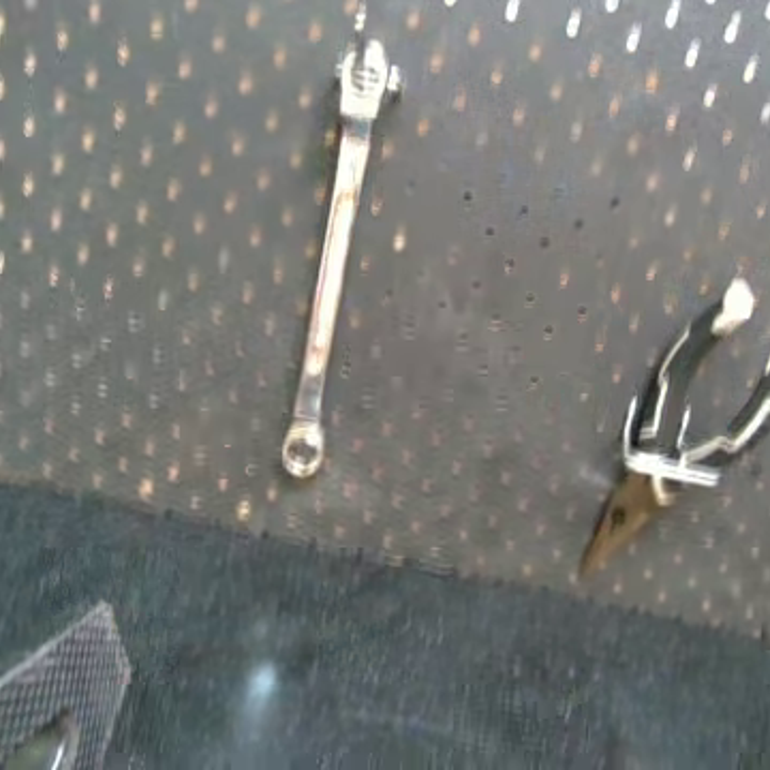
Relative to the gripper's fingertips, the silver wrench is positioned 44 millimetres to the left, 61 millimetres up and 242 millimetres forward.
